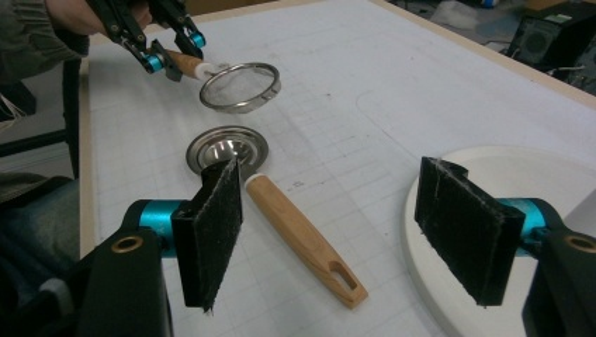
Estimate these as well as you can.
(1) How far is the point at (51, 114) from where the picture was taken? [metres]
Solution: That's 1.415 metres.
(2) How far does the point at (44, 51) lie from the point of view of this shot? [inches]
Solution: I'd estimate 13.5 inches.
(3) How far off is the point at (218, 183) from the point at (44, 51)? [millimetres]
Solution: The distance is about 392 millimetres.
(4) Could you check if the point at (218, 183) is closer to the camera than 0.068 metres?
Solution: nope
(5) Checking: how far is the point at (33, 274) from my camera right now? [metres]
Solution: 0.303 metres.
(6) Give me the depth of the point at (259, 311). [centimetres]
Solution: Its depth is about 19.3 centimetres.
